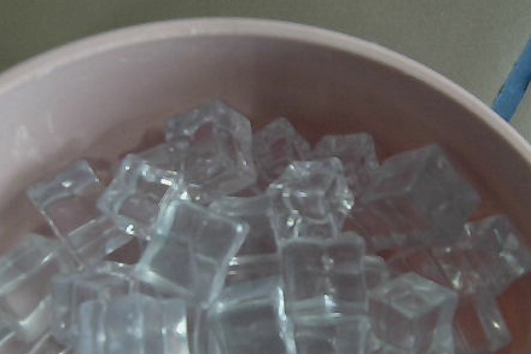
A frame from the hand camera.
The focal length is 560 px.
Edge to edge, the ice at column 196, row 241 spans 2.3 cm.
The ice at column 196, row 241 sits 15.5 cm from the camera.
